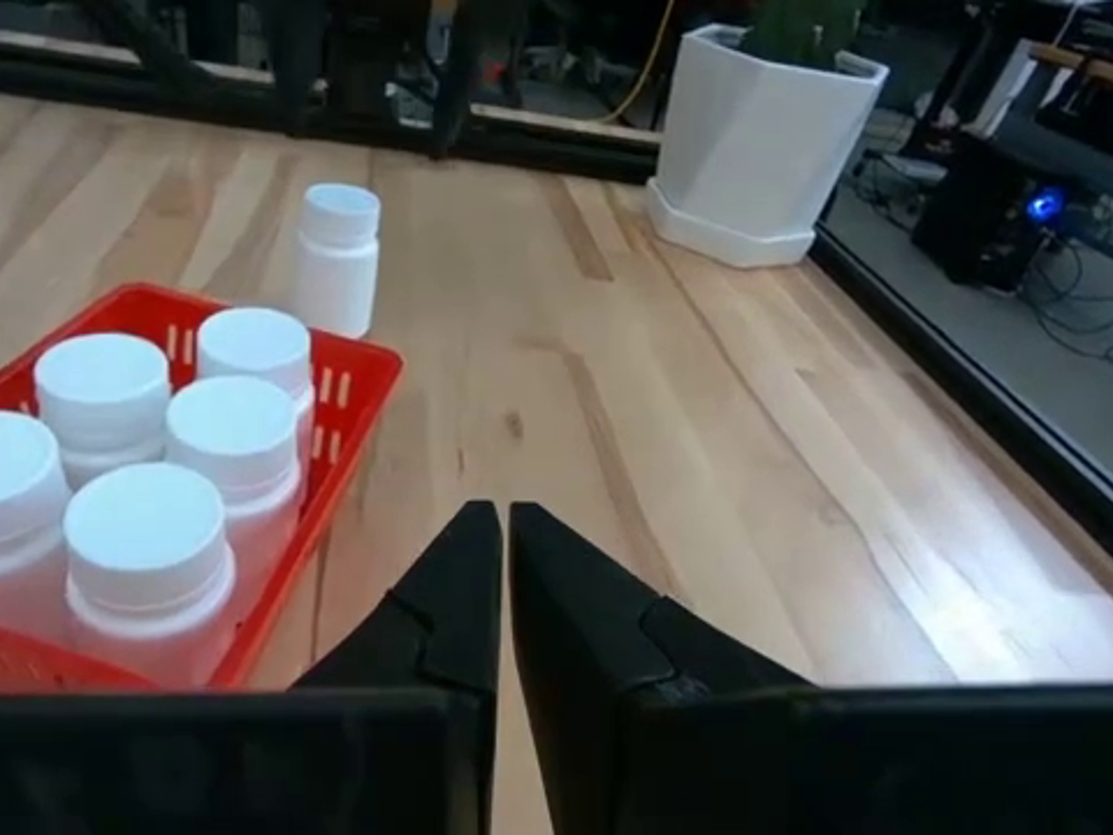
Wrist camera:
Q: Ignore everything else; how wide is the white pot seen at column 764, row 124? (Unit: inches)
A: Probably around 4.9 in.
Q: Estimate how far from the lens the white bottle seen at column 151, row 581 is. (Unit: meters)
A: Its depth is about 0.166 m.
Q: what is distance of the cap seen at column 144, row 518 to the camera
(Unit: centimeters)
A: It's about 17.7 cm away.
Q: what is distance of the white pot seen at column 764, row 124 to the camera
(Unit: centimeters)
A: That's 49.3 cm.
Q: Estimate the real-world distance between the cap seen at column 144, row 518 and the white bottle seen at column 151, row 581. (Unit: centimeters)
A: Estimated: 1.7 cm.
